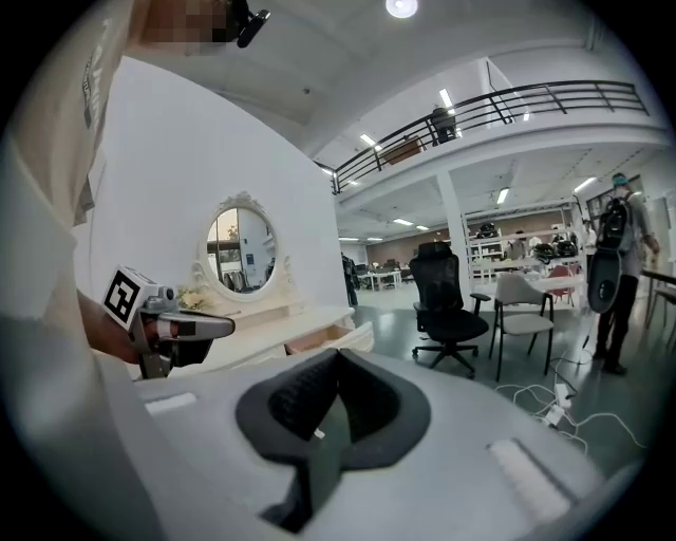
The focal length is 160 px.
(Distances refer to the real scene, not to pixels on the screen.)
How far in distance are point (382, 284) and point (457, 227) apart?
354.2 cm

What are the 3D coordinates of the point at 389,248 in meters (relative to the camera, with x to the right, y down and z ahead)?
(1.819, -0.627, 5.657)

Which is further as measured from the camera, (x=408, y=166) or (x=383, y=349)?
(x=408, y=166)

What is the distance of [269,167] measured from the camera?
3.685 ft

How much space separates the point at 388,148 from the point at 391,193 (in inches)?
46.06

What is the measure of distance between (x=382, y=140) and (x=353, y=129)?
4.913ft

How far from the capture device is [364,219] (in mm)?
4861

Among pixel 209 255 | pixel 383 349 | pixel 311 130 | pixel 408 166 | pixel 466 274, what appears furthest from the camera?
pixel 311 130

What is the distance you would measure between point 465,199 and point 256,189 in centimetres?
468.7

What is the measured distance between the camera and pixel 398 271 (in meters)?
5.310

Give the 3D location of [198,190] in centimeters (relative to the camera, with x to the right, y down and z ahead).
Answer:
(-88.1, -47.0, 74.4)

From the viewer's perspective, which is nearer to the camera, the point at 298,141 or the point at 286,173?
the point at 286,173

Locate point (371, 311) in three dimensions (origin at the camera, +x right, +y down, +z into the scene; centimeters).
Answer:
(73.9, 105.0, 358.3)

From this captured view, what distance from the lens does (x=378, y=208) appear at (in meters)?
4.417

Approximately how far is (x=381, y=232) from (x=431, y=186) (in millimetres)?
2609

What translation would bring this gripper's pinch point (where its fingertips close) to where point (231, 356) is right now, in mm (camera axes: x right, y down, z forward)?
(-451, 333, 443)

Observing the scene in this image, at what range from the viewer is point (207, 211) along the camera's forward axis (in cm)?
79.3

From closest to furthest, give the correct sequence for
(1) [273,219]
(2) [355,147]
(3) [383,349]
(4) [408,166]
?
(1) [273,219] < (3) [383,349] < (4) [408,166] < (2) [355,147]

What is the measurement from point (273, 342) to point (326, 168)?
4448 millimetres

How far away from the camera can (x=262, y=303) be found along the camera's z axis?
1010mm

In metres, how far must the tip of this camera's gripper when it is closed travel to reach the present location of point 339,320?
0.876

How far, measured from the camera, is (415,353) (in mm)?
1618

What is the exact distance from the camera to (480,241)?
211.7 cm

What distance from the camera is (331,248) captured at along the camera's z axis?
157.6cm

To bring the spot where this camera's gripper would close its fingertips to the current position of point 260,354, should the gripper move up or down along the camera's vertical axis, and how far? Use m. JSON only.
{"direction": "down", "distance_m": 0.330}

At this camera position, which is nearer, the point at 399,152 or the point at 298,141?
the point at 399,152

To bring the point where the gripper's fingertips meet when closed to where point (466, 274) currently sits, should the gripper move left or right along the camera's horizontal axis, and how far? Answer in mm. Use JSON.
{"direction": "right", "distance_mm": 2110}
